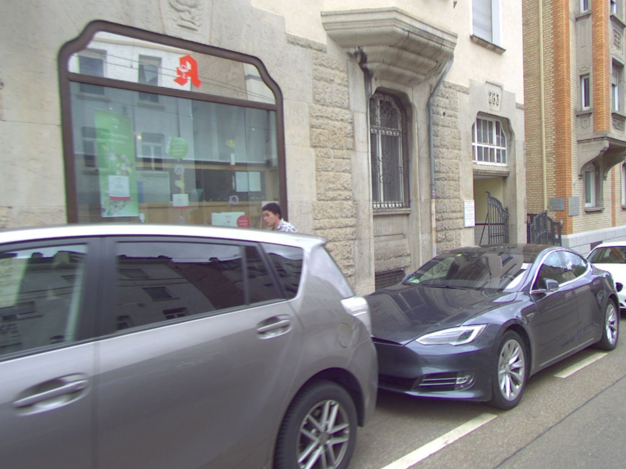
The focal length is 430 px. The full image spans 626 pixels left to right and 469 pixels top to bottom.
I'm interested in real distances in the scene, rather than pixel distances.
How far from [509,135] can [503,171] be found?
3.37ft

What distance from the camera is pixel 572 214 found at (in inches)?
551

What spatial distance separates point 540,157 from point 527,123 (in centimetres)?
126

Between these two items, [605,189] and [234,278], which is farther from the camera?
[605,189]

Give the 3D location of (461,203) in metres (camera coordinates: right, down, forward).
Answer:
(3.44, -0.70, 9.77)

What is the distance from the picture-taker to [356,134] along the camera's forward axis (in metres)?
7.63

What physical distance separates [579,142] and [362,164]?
1071 cm

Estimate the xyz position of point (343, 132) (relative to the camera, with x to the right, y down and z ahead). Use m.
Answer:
(0.53, -1.71, 7.41)

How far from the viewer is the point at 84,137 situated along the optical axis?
17.0 feet

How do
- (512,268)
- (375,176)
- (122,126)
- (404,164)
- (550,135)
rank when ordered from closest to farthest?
(122,126)
(512,268)
(375,176)
(404,164)
(550,135)

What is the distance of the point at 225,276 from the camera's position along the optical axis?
3880mm

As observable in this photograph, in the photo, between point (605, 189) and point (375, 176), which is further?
point (605, 189)

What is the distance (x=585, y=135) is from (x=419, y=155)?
8.99 metres

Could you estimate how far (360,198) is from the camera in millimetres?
7683

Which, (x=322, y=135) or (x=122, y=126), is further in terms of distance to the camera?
(x=322, y=135)

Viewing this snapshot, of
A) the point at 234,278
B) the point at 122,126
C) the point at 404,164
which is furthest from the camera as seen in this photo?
the point at 404,164

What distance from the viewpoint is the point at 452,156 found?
9574mm

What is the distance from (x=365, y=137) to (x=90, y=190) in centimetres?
458

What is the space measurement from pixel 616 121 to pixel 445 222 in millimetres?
9667

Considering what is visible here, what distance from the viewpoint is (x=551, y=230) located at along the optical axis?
14.2 m

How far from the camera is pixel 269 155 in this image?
704 centimetres

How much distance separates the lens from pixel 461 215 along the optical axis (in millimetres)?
9757

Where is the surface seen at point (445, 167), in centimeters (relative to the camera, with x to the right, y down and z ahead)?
(293, -143, 933)
